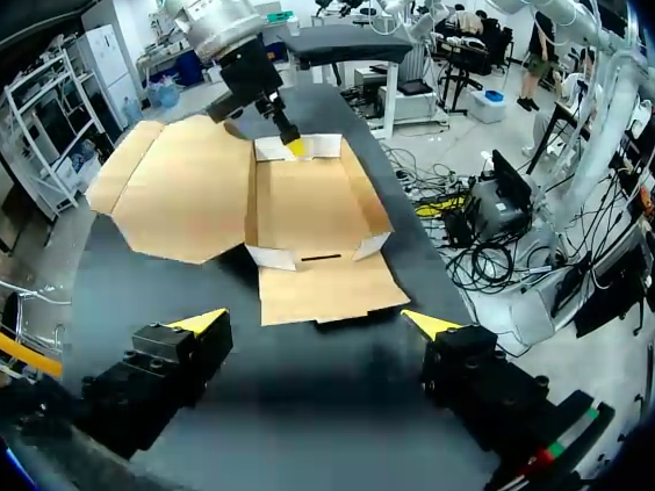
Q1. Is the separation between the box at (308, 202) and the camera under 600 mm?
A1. Yes

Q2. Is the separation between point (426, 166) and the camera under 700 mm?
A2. No

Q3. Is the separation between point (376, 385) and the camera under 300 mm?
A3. Yes

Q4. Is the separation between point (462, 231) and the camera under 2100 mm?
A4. Yes

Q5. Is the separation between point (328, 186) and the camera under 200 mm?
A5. No

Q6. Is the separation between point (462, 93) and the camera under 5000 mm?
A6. Yes

